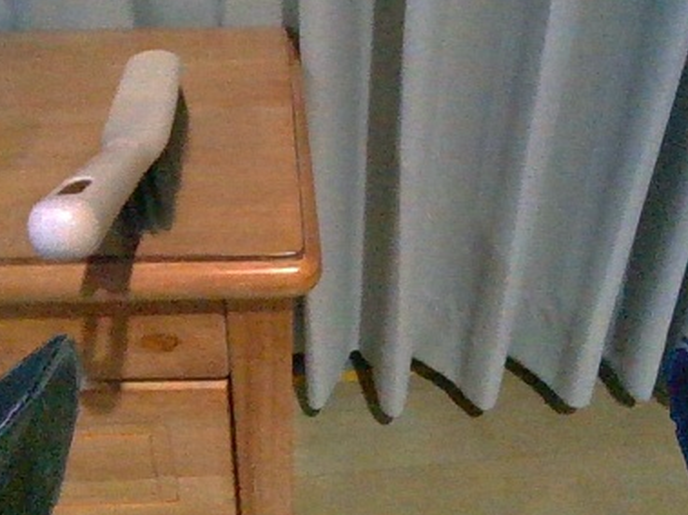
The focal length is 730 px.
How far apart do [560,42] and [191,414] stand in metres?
0.490

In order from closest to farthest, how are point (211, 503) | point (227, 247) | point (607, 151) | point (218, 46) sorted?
point (227, 247)
point (211, 503)
point (218, 46)
point (607, 151)

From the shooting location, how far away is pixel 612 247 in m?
0.835

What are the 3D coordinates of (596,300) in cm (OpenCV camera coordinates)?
(30.1, 5.0, 88.4)

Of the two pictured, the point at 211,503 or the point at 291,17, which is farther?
the point at 291,17

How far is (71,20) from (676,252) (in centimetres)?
69.9

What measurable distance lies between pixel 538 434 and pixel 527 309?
0.159m

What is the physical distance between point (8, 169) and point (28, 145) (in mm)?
33

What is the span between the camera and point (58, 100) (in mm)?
542

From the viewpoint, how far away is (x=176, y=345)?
0.420 meters

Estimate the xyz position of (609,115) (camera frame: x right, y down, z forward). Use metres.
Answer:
(0.282, -0.153, 0.774)

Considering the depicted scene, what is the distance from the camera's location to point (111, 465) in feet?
1.536

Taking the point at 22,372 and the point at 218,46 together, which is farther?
the point at 218,46

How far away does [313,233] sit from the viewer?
16.51 inches

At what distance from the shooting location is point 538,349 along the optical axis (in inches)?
38.36

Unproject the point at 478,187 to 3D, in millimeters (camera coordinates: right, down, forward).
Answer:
(153, -81, 831)

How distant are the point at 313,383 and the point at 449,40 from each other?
445 mm

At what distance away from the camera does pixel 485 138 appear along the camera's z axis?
0.794m

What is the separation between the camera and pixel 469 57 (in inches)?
28.89

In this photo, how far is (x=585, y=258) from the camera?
34.64 inches

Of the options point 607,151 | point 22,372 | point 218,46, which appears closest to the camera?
point 22,372

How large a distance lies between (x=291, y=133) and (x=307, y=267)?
0.473 ft

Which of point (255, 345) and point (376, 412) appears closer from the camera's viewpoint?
point (255, 345)
